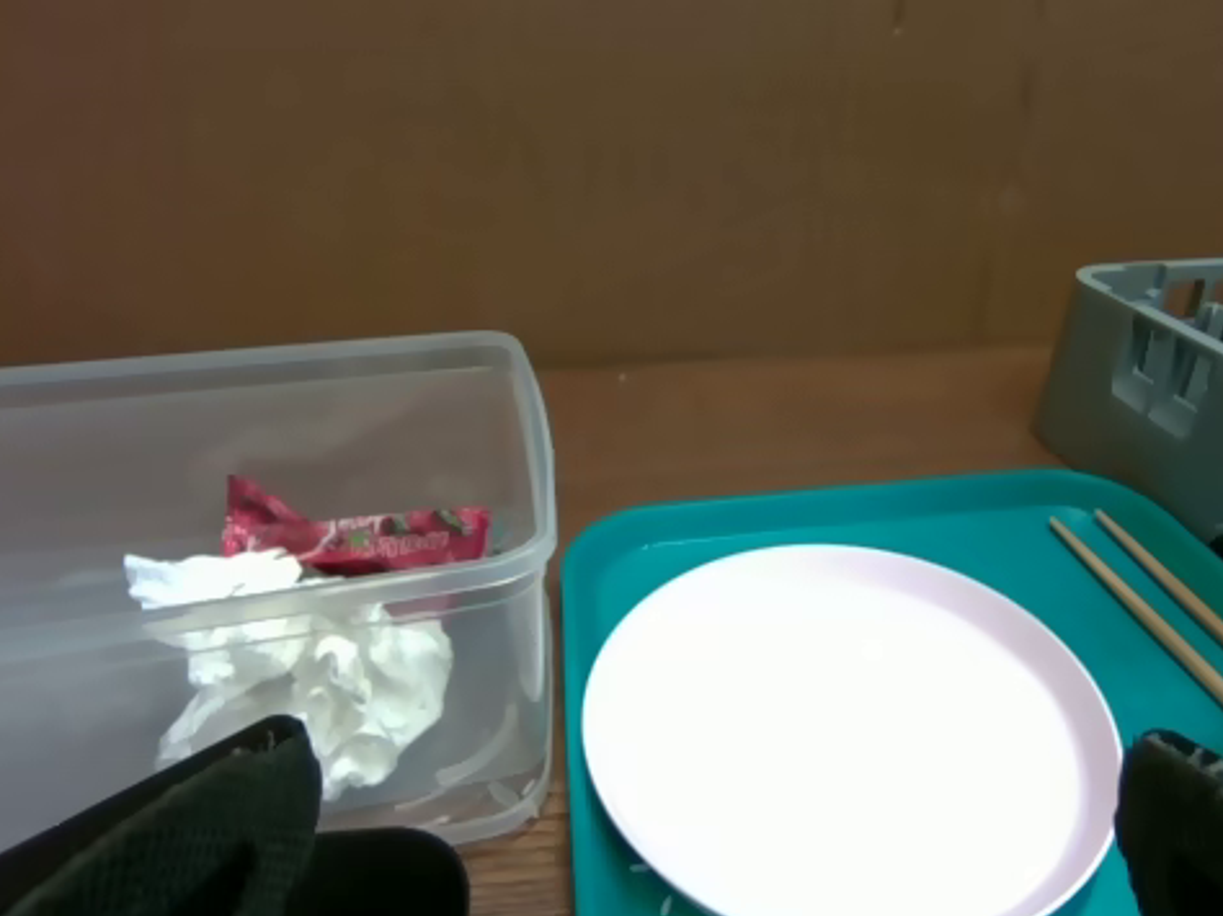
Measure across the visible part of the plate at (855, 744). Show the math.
Actual size ≈ 18.3 cm
Edge pixels: (581, 736), (1118, 736)
Apparent size = 1118 - 581 = 537 px
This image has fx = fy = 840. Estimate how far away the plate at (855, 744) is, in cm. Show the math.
Distance from the camera = focal length × actual size / apparent size = 840 × 18.3 / 537 = 28.6 cm
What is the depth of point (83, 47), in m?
0.476
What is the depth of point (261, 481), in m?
0.379
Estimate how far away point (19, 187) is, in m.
0.507
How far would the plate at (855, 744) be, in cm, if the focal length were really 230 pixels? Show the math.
Distance from the camera = focal length × actual size / apparent size = 230 × 18.3 / 537 = 7.8 cm
